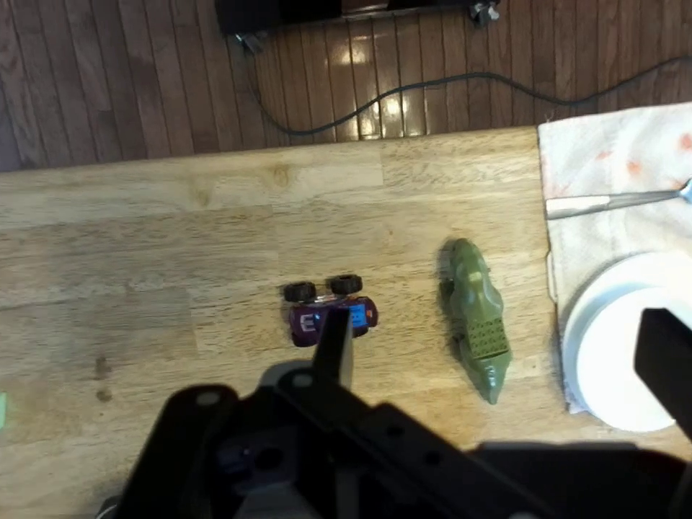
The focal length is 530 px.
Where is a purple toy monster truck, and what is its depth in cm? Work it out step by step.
Location: (311, 305)
Opposite edges: (288, 317), (371, 301)
Span in pixels = sqrt((371 - 288)^2 + (317 - 301)^2) = 85 px
Physical span ≈ 7.0 cm
Depth = focal length * physical span / span in pixels = 530 * 7.0 / 85 = 43.6 cm
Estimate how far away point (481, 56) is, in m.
1.324
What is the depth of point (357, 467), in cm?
9.1
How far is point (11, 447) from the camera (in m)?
0.478
